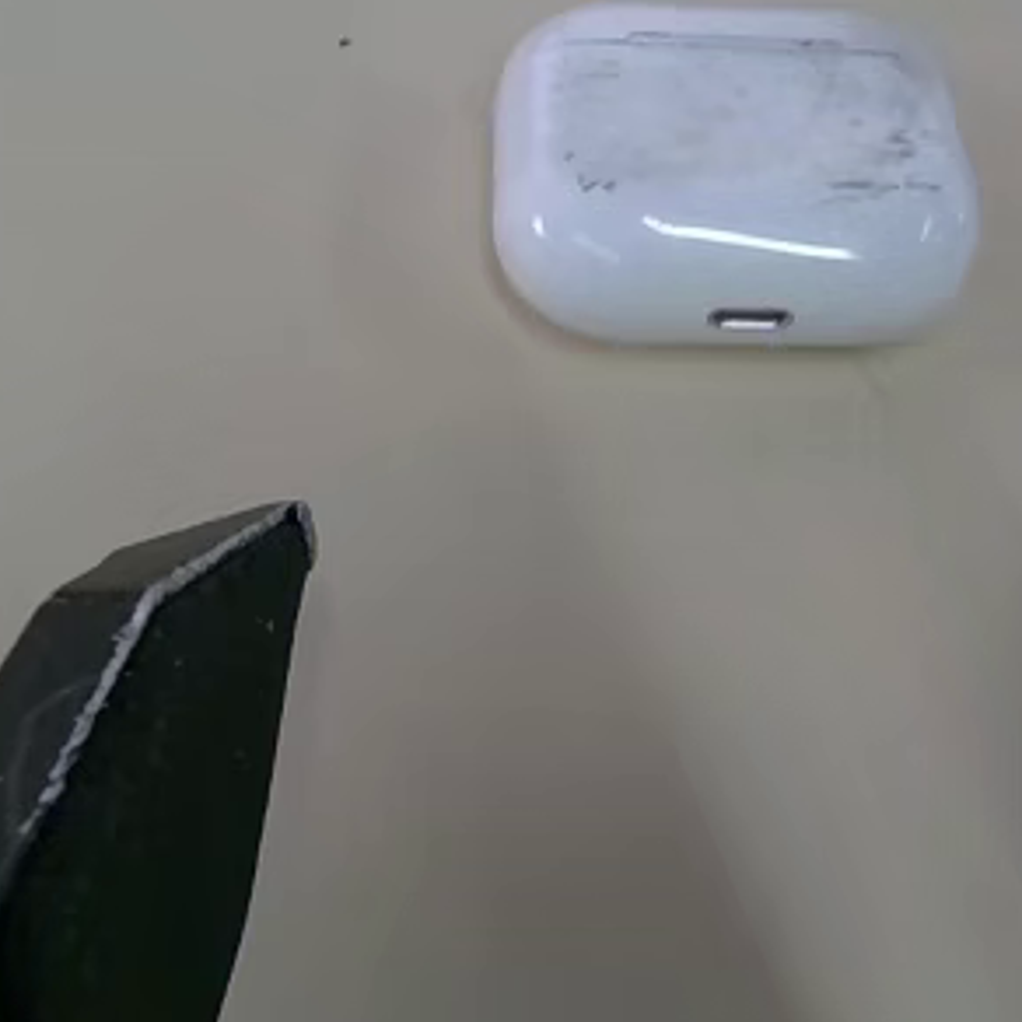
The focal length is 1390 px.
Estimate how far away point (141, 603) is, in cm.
7.4
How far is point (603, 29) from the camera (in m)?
0.15
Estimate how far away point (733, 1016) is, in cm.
10.5
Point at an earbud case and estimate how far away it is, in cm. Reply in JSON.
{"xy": [733, 176], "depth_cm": 14.1}
